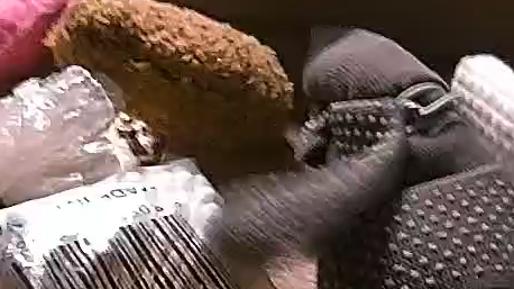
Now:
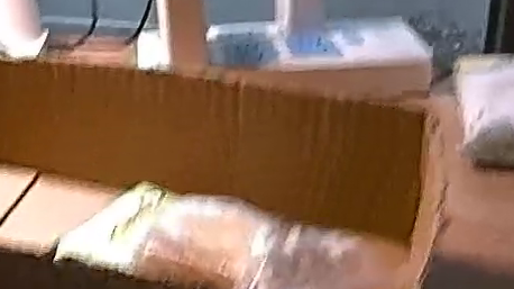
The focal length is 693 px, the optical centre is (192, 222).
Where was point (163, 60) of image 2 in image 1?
out of view
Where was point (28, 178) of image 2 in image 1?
out of view
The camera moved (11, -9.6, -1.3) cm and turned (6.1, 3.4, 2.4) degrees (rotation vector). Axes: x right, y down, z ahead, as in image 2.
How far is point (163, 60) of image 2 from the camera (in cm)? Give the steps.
In image 1: out of view, so can't triangulate
Estimated depth ≈ 42.9 cm
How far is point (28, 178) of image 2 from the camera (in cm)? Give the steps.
In image 1: out of view, so can't triangulate
Estimated depth ≈ 36.5 cm
